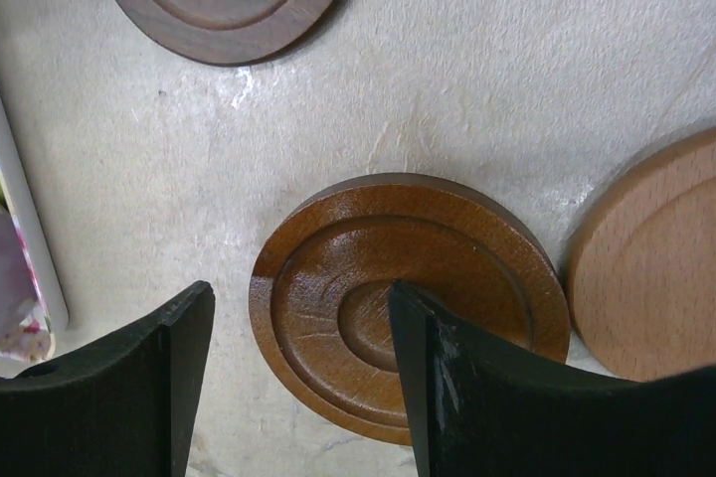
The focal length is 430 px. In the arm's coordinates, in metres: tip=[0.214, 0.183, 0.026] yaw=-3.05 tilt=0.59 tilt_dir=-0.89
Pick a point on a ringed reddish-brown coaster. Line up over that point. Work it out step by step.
Ringed reddish-brown coaster: at (389, 228)
Spot straight below the gripper: (303, 285)
Offset right in the image: about 0.027 m
Offset up in the image: about 0.025 m
Image right, in the arm's axes = (cos(yaw), sin(yaw)) = (cos(-3.05), sin(-3.05)) = (-0.996, -0.091)
Image up, in the arm's axes = (-sin(yaw), cos(yaw)) = (0.091, -0.996)
Move = offset right * image right + offset up * image up = 0.027 * (-0.996, -0.091) + 0.025 * (0.091, -0.996) = (-0.025, -0.027) m
Target = tip + move = (0.214, 0.183) + (-0.025, -0.027) = (0.189, 0.156) m
Length of the move = sqrt((-0.025)^2 + (-0.027)^2) = 0.037 m
Lined up before the move (within 0.02 m)? 0.037 >= 0.02, so no
